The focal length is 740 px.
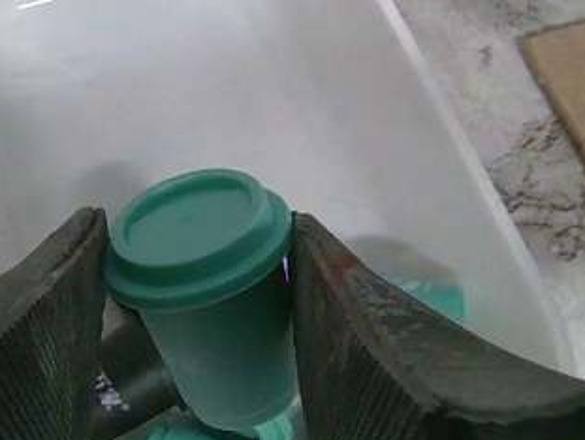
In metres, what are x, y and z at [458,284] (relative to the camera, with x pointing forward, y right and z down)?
(0.268, 0.057, 0.022)

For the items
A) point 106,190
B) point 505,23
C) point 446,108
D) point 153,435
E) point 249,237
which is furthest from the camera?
point 505,23

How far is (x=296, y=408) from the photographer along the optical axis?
0.262m

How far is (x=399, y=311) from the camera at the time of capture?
0.098 metres

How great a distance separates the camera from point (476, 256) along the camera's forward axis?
10.04 inches

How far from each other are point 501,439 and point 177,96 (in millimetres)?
259

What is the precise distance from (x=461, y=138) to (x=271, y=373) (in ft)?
0.416

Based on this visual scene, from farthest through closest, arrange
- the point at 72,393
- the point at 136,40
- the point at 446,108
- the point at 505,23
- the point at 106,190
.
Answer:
the point at 505,23 → the point at 136,40 → the point at 106,190 → the point at 446,108 → the point at 72,393

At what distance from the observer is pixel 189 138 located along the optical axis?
289 mm

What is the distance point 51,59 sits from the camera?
11.13 inches

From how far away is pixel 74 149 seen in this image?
0.275 metres

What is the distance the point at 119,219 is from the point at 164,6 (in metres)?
0.192

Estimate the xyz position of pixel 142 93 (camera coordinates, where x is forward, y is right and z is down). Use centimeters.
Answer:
(29.0, -6.1, -5.1)

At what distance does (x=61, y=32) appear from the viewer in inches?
11.29

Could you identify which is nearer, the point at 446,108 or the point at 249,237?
the point at 249,237

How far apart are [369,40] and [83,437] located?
19.9cm

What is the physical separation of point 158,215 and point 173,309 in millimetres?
20

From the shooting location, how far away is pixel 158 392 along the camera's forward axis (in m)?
0.227

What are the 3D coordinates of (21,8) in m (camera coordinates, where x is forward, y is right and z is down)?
(0.283, -0.110, -0.086)

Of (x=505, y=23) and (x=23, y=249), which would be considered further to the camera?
(x=505, y=23)

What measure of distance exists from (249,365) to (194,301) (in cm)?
2.6

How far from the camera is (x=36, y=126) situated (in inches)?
10.77
